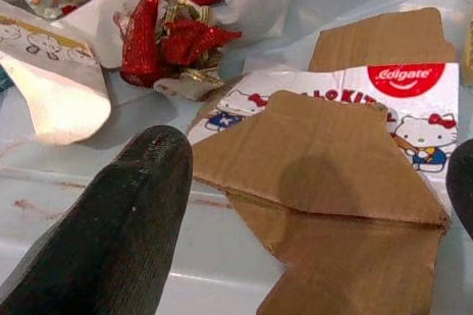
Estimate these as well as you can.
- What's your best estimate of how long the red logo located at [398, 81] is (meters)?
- Looks like 0.030 meters.
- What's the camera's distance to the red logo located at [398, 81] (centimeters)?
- 19.0 centimeters.
